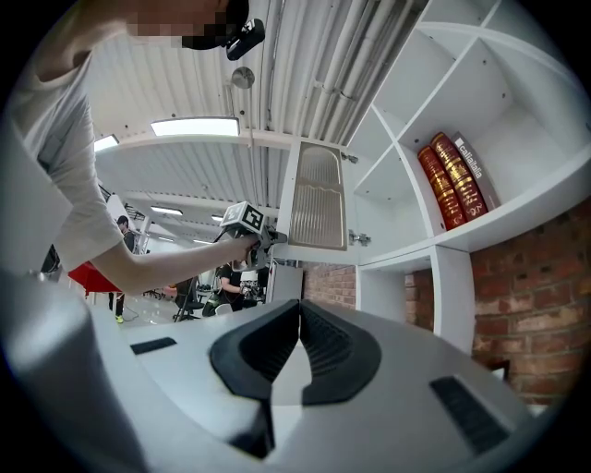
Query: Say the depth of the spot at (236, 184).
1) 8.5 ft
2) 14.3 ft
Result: 1)
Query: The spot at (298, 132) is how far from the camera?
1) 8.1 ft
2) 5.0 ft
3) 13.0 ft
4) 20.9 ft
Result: 2)
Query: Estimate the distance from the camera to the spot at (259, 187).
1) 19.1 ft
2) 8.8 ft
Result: 2)
